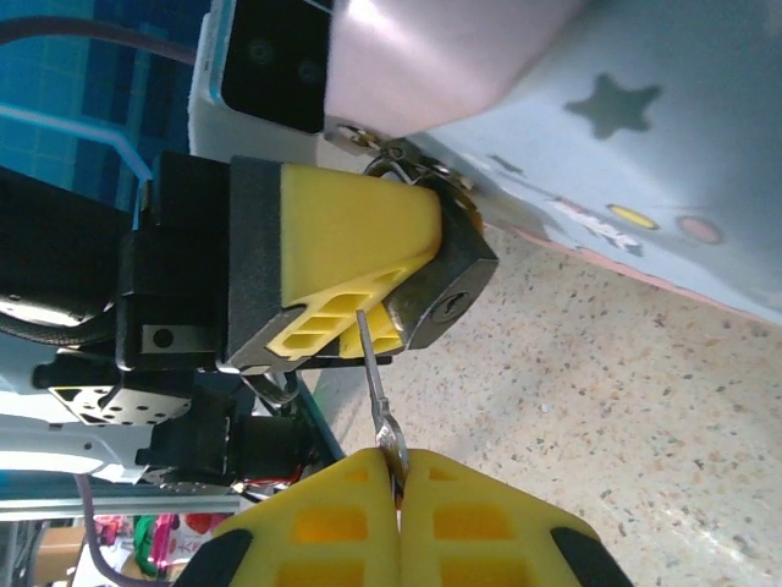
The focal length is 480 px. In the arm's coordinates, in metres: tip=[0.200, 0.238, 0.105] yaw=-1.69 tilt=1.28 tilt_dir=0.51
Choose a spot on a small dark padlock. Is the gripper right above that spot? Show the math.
Small dark padlock: pixel (450, 291)
Where the gripper would land: (713, 484)
Offset right in the picture: about 0.007 m (measured parallel to the ground, though from here the point appears left of the landing spot)
Offset up in the picture: about 0.039 m
Picture right, in the arm's axes = (cos(yaw), sin(yaw)) = (cos(-1.69), sin(-1.69)) = (-0.119, -0.993)
Picture up, in the arm's axes = (-sin(yaw), cos(yaw)) = (0.993, -0.119)
Move = offset right * picture right + offset up * picture up = 0.007 * (-0.119, -0.993) + 0.039 * (0.993, -0.119) = (0.038, -0.012) m
New position = tip + move = (0.200, 0.238) + (0.038, -0.012) = (0.238, 0.226) m
Length of the move = sqrt(0.038^2 + (-0.012)^2) = 0.040 m
Lined up (within 0.02 m)? 0.040 >= 0.02, so no
